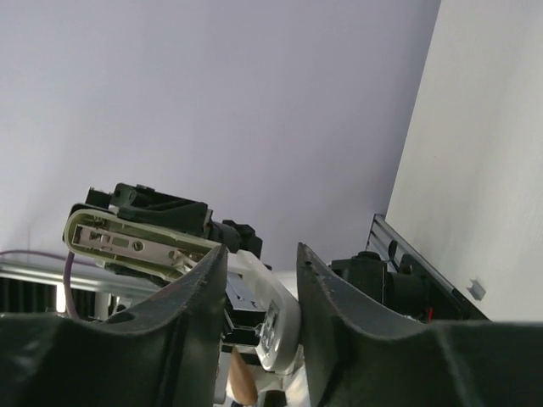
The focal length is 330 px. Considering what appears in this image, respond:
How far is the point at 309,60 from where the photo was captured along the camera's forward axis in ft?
2.34

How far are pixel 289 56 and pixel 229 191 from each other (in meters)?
0.33

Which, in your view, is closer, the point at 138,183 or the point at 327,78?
the point at 327,78

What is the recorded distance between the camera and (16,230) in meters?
0.83

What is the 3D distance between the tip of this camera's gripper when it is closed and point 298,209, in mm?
661

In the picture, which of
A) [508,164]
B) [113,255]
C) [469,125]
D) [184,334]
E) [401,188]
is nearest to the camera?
[184,334]

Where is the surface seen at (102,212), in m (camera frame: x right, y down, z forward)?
(-0.103, 0.004, 0.202)

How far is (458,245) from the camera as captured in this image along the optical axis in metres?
0.46

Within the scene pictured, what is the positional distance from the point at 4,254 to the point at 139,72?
582 mm

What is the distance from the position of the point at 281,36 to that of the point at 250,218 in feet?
1.35

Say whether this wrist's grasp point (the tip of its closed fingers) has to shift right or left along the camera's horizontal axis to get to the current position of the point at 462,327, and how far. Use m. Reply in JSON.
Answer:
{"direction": "right", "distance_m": 0.023}

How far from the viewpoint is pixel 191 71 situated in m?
0.72

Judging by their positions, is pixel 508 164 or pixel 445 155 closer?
pixel 508 164

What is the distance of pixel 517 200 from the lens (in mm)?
365

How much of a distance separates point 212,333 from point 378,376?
0.215 feet

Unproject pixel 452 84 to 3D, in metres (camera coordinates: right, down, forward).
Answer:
(0.299, -0.201, 0.543)

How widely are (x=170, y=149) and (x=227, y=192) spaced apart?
0.546 feet

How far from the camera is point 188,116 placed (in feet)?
2.46

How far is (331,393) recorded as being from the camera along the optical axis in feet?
0.24

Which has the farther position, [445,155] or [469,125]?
[445,155]

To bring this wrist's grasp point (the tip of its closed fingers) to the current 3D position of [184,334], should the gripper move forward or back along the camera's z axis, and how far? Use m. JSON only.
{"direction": "back", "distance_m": 0.079}

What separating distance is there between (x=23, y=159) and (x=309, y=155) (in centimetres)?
67.7

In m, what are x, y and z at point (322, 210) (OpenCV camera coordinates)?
(0.124, 0.011, 0.807)

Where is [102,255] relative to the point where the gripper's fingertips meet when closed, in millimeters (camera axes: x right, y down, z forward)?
(-98, 10, 50)

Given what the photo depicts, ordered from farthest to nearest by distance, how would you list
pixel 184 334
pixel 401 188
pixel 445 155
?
1. pixel 401 188
2. pixel 445 155
3. pixel 184 334

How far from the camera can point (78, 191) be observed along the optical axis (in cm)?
79.8

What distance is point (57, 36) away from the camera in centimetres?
70.4
